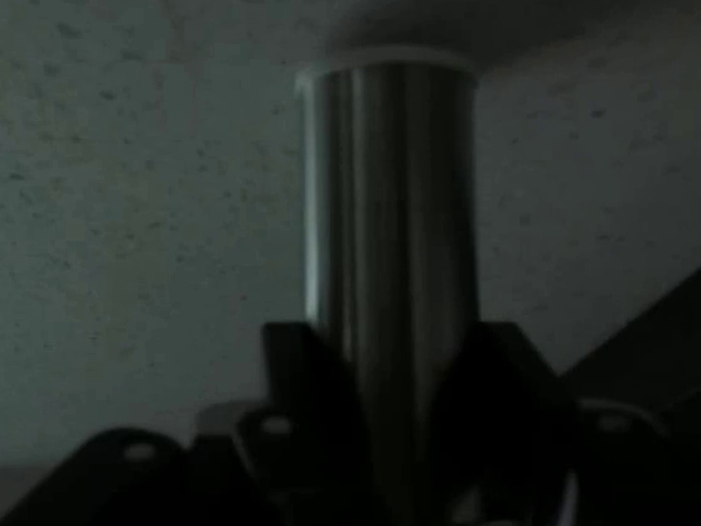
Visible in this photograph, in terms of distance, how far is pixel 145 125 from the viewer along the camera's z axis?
7.59 inches

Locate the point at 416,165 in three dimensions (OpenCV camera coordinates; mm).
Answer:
(11, -17, 163)

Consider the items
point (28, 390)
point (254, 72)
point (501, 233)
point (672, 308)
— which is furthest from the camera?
point (28, 390)

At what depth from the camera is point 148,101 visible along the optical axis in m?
0.184

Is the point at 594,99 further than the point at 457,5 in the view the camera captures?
Yes

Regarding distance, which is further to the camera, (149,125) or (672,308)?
(672,308)

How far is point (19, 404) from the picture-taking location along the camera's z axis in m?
0.418

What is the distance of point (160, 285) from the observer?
28.0 cm

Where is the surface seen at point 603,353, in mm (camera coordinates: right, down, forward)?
(82, 30, 322)

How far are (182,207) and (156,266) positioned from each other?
4.3 centimetres

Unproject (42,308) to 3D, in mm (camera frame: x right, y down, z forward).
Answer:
(-103, 15, 298)

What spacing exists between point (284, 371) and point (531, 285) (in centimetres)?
15.1

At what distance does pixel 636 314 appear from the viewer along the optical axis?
0.302 m

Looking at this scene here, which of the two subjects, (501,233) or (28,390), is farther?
(28,390)

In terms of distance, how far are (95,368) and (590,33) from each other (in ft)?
0.842

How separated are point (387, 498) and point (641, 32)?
3.58 inches

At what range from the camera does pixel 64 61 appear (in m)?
0.170

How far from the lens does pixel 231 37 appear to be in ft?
0.543

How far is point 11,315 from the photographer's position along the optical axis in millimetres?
306

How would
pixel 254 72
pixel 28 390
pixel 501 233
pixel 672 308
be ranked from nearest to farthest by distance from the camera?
pixel 254 72 → pixel 501 233 → pixel 672 308 → pixel 28 390

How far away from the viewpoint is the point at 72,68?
0.565 ft

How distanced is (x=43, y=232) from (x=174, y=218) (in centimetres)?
3.9

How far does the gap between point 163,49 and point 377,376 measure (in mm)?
71
